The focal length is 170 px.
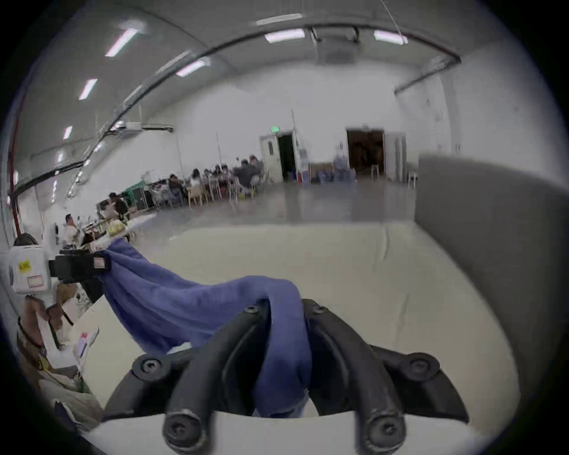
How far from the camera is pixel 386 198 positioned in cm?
349.6

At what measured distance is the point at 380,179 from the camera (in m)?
5.985

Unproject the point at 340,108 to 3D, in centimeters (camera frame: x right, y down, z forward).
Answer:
(217.0, -465.3, 527.5)

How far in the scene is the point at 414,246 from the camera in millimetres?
759

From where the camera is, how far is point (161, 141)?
21.790 ft

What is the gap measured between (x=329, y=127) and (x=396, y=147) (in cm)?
265.4

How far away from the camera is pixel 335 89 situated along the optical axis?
194.73 inches

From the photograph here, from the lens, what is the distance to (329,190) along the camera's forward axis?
4875mm

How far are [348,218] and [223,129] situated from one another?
6.585 m

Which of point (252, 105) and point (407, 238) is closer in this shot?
point (407, 238)

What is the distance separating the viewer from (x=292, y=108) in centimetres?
557.0

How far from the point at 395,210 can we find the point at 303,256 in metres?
2.823

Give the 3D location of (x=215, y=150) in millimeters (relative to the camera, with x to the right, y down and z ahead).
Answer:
(-3118, -3467, 6653)

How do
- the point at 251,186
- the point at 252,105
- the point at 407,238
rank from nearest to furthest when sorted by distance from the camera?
the point at 407,238, the point at 251,186, the point at 252,105

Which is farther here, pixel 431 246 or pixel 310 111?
pixel 310 111

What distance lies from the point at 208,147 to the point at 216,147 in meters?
0.435

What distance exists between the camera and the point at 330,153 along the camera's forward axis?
6079mm

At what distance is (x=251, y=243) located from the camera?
3.514ft

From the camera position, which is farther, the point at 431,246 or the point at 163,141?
the point at 163,141

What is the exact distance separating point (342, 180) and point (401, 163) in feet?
7.651

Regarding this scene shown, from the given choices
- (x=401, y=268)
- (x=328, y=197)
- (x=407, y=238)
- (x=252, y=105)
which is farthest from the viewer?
(x=252, y=105)

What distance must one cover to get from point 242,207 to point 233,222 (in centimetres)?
103.6

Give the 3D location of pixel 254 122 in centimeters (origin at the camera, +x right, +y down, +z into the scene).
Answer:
(-124.6, -431.7, 599.4)
